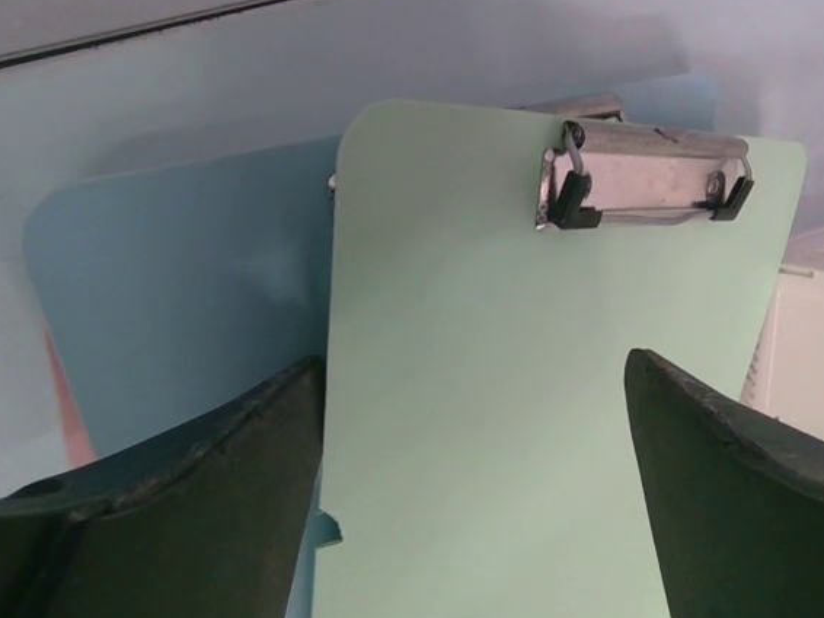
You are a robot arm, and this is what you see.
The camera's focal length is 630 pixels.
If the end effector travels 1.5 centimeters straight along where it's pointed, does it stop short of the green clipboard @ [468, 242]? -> Yes.
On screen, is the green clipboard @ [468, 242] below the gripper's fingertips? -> No.
